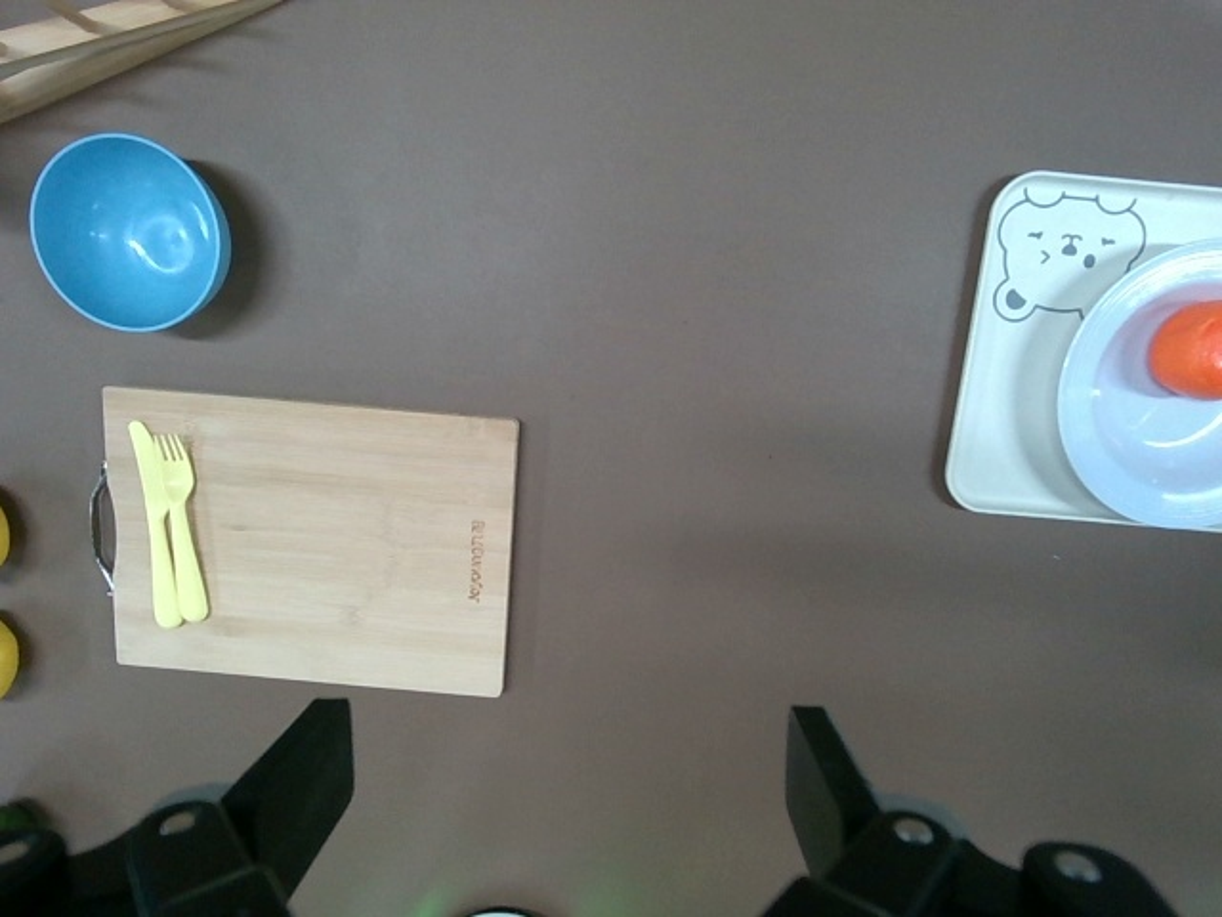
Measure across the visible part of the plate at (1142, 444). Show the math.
Physical size ≈ 20.3 cm
Opposite edges: (1139, 268), (1139, 520)
Apparent size = 520 - 268 = 252 px
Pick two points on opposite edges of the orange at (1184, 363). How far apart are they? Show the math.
Physical size ≈ 6.5 cm
Opposite edges: (1184, 308), (1184, 394)
Apparent size = 394 - 308 = 86 px
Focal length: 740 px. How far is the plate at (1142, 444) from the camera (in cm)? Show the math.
Distance from the camera = focal length × physical size / apparent size = 740 × 20.3 / 252 = 59.6 cm
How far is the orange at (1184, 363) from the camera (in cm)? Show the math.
Distance from the camera = focal length × physical size / apparent size = 740 × 6.5 / 86 = 55.9 cm
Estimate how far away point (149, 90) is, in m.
0.549
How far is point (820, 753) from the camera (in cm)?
13.0
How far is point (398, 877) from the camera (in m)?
0.674
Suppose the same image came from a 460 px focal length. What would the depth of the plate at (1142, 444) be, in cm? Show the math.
Distance from the camera = focal length × physical size / apparent size = 460 × 20.3 / 252 = 37.1 cm
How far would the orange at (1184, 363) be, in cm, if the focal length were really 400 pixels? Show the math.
Distance from the camera = focal length × physical size / apparent size = 400 × 6.5 / 86 = 30.2 cm
